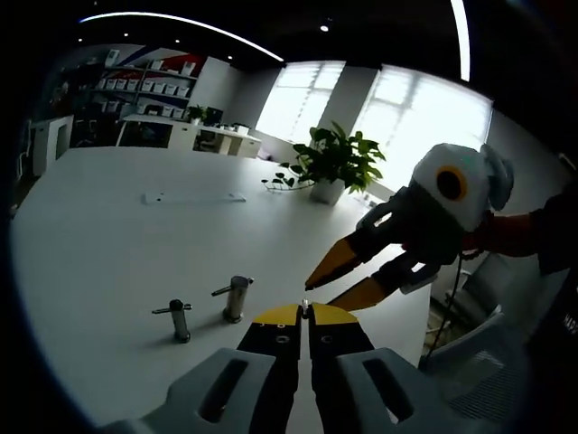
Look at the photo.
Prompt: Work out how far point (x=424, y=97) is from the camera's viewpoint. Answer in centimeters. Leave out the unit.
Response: 174.5

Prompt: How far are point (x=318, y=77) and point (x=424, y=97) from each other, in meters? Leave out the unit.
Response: 2.025

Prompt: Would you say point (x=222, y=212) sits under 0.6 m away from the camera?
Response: yes

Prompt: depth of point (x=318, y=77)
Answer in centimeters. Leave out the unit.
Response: 287.2

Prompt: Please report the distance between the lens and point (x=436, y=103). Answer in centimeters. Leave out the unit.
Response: 164.8

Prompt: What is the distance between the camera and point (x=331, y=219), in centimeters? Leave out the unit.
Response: 68.4

